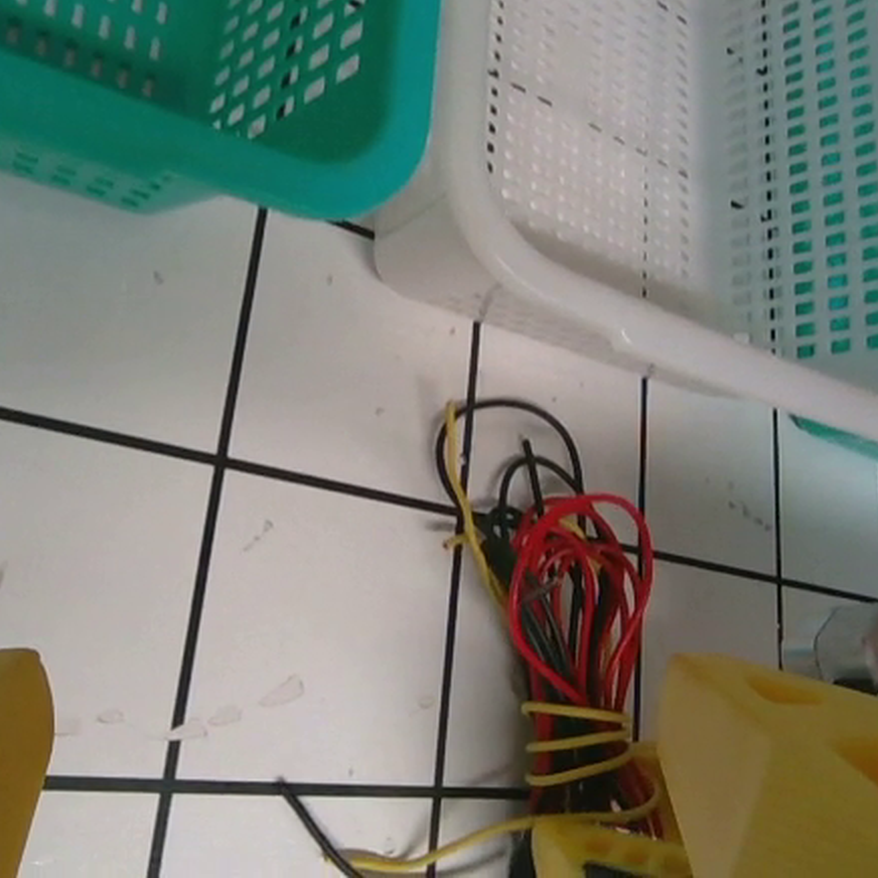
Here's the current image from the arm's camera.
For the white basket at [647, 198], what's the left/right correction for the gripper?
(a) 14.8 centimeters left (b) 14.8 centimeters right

(b) 14.8 centimeters right

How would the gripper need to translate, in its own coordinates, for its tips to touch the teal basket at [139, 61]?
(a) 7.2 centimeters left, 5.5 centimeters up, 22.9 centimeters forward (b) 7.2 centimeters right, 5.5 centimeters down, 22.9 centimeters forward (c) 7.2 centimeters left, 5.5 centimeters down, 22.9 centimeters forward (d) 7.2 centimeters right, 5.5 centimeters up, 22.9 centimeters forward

(a) 7.2 centimeters left, 5.5 centimeters up, 22.9 centimeters forward

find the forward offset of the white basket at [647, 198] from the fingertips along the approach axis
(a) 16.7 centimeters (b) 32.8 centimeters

(b) 32.8 centimeters

